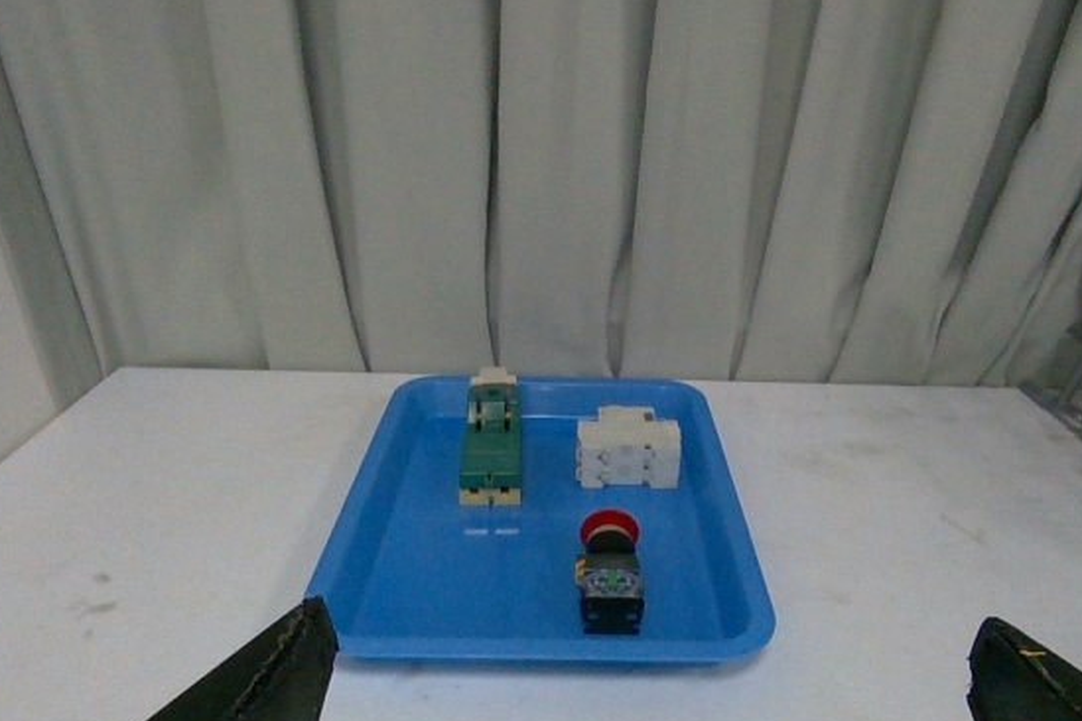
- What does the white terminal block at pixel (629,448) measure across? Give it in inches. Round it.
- approx. 3 inches
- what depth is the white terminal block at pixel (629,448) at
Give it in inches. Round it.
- approx. 23 inches
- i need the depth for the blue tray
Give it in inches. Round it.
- approx. 20 inches
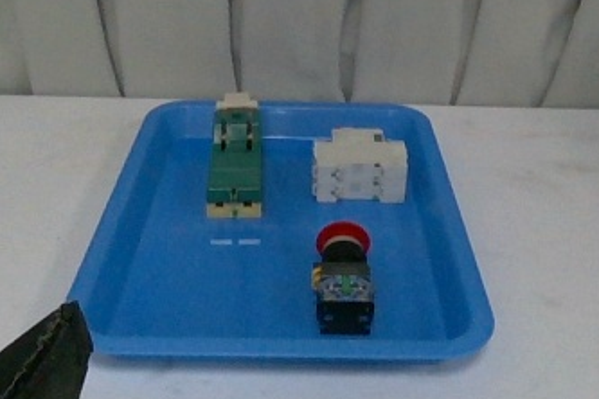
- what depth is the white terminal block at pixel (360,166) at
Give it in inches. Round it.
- approx. 23 inches
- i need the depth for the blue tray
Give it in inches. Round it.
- approx. 20 inches
